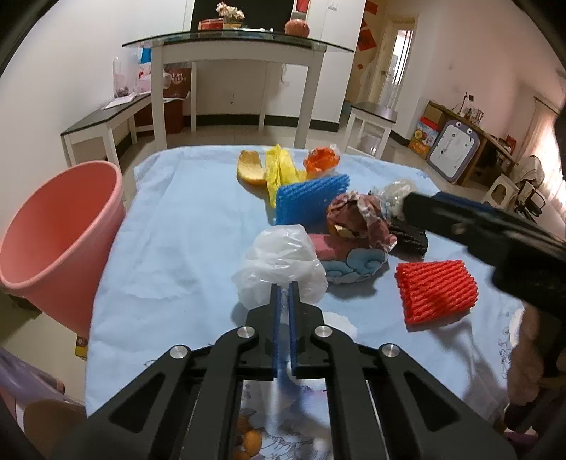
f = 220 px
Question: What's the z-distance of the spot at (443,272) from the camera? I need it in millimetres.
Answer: approximately 173 millimetres

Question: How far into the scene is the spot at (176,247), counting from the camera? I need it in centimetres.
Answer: approximately 18.5 centimetres

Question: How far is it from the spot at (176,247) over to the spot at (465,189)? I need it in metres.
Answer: approximately 2.827 metres

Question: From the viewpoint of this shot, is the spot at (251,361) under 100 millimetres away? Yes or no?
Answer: yes

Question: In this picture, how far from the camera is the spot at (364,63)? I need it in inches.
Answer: approximately 96.1 inches

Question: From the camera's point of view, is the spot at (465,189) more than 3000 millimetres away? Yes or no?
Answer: no

